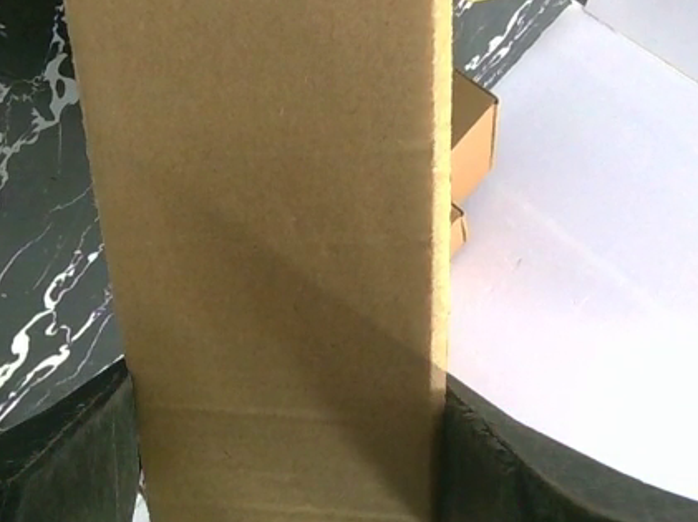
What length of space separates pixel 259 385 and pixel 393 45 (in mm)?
64

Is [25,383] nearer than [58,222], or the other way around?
[58,222]

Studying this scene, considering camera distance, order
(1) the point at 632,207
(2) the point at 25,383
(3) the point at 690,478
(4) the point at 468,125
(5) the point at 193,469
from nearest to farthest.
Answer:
1. (5) the point at 193,469
2. (2) the point at 25,383
3. (4) the point at 468,125
4. (3) the point at 690,478
5. (1) the point at 632,207

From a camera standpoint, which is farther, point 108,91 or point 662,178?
point 662,178

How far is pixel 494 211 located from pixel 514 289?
3.82 inches

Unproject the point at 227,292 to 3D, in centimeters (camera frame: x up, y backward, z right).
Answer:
(-0.6, -11.6, -2.2)

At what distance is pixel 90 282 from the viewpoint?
0.393m

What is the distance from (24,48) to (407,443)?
8.82 inches

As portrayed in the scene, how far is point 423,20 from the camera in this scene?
0.101 m

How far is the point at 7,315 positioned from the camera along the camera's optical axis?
349 millimetres

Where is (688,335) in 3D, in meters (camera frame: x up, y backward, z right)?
(-0.084, -0.749, 0.377)

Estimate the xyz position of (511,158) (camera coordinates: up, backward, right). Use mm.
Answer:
(124, -814, 196)

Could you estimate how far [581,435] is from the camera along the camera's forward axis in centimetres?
73.6

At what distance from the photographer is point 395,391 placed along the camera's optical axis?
0.118 m

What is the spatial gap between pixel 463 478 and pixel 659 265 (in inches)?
29.03

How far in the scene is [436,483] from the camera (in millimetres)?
123

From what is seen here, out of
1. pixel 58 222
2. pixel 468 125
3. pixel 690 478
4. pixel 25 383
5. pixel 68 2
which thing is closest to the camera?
pixel 68 2

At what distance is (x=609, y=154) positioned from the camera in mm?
804

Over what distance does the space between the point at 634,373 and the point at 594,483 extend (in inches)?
28.78

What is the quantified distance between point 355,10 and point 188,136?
3.4 cm

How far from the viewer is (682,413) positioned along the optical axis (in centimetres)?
73.1

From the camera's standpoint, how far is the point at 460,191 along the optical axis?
0.718 metres
